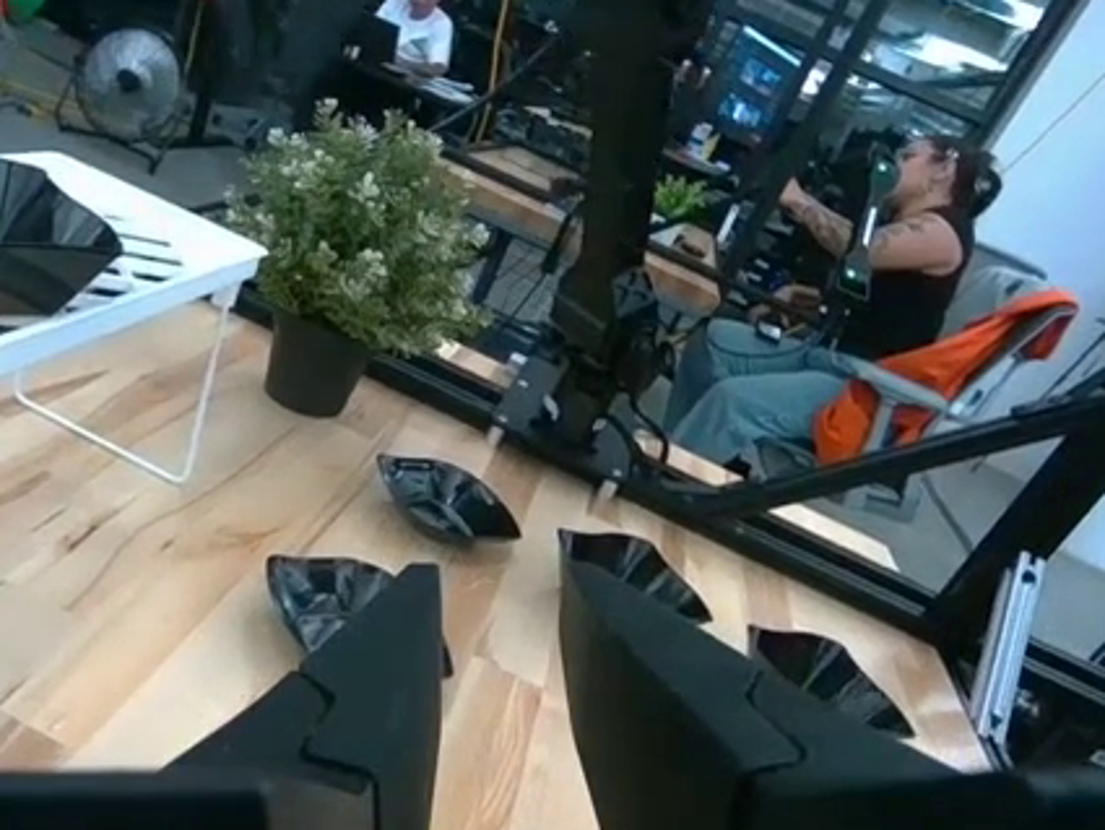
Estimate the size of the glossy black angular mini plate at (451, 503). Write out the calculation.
True size ≈ 10.4 cm
Edges: (378, 468), (515, 537)
Size in the image = sqrt((515 - 378)^2 + (537 - 468)^2) = 153 px
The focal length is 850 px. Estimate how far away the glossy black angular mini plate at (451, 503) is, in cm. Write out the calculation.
Depth = focal length * true size / size in the image = 850 * 10.4 / 153 = 57.8 cm
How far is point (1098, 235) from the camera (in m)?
3.22
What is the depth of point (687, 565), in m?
0.67
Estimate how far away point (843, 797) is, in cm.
4.7
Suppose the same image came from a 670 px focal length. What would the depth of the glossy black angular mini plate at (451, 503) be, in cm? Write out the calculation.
Depth = focal length * true size / size in the image = 670 * 10.4 / 153 = 45.5 cm
